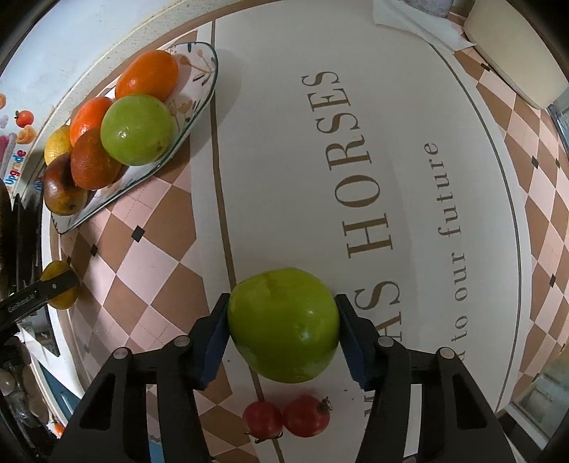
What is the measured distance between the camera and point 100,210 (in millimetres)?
165

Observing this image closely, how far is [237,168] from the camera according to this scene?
0.14 metres

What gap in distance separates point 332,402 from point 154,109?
0.744 feet

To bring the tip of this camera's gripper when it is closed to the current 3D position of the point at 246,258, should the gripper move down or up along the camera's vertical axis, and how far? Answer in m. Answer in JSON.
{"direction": "up", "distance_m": 0.026}

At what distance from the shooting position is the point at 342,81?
0.13 meters

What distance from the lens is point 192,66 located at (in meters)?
0.14

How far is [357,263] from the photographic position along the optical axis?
0.12 metres

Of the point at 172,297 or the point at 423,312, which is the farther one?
the point at 172,297

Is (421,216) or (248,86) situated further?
(248,86)

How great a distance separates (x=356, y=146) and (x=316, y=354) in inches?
4.71

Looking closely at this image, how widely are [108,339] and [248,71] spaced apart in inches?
11.42

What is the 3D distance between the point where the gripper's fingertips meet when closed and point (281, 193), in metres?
0.07

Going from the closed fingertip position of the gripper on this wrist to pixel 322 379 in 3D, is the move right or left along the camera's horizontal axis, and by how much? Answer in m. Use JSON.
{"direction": "right", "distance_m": 0.024}

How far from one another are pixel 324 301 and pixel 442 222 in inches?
3.67

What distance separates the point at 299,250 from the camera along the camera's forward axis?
128 millimetres

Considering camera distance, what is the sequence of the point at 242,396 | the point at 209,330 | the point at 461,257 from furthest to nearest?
1. the point at 242,396
2. the point at 461,257
3. the point at 209,330

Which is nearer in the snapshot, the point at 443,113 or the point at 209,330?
the point at 209,330

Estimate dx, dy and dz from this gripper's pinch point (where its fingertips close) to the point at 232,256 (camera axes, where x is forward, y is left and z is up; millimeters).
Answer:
(6, 33, 27)

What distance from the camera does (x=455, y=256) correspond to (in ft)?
0.36

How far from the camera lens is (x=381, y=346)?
2.81 inches

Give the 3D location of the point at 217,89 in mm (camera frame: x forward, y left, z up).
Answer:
(144, 54, 126)

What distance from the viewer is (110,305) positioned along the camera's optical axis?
159mm

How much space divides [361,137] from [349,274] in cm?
8.6

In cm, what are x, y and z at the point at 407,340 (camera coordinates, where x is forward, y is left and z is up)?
(11.3, -7.9, -6.2)

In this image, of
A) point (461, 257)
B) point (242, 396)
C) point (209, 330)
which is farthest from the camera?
point (242, 396)

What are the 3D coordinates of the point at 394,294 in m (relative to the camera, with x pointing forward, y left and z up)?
(0.117, -0.067, -0.031)

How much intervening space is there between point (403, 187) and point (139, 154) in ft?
0.55
